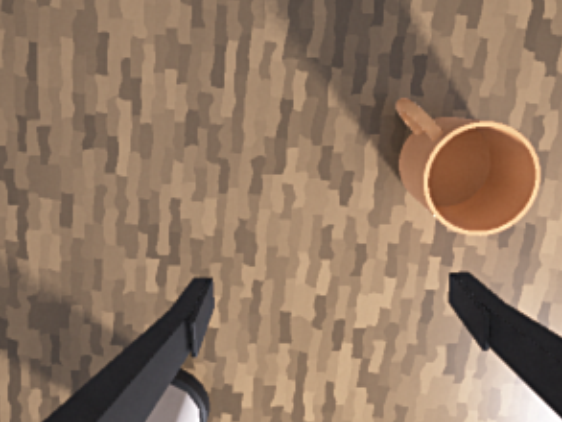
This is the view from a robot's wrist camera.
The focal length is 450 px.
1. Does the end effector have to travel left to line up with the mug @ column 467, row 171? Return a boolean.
false
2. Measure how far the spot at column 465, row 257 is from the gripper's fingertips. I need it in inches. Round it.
13 in
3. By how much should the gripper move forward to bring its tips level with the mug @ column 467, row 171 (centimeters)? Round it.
27 cm
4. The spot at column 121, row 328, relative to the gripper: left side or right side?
left
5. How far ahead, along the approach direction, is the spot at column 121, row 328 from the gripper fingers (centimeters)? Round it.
28 cm
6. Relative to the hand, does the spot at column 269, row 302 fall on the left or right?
left
